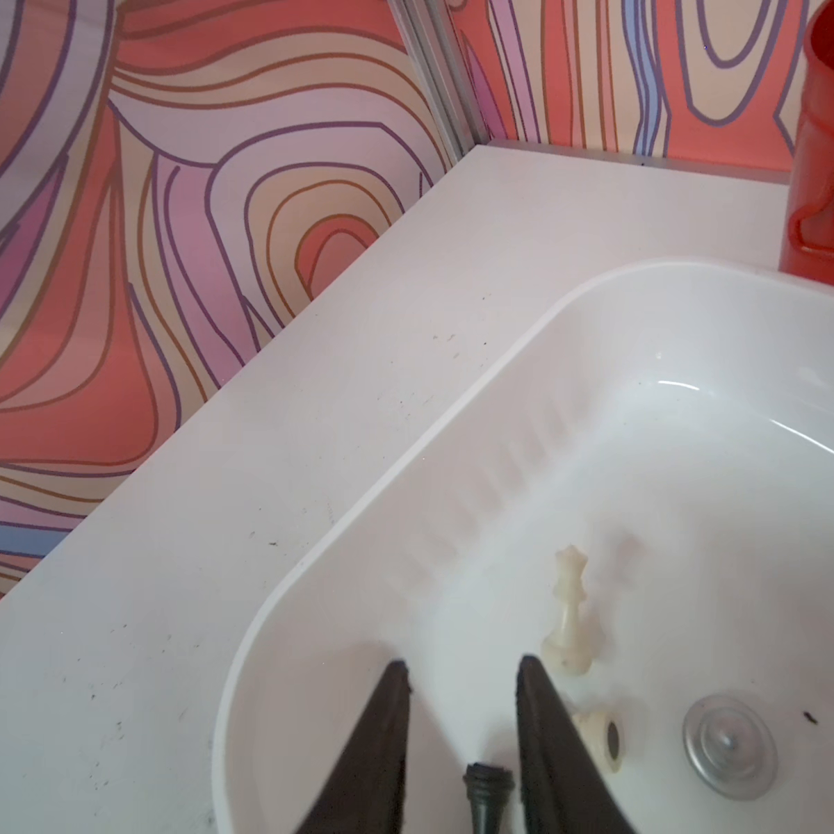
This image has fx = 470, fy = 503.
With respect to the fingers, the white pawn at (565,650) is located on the right.
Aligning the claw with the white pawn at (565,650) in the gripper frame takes 1.5 inches right and 2.9 inches down.
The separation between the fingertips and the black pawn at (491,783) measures 3.9 inches.
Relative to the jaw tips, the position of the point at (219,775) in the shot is lower.
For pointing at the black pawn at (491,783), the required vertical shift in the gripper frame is down.
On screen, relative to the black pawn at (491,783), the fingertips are higher.
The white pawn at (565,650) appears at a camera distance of 7.3 inches.
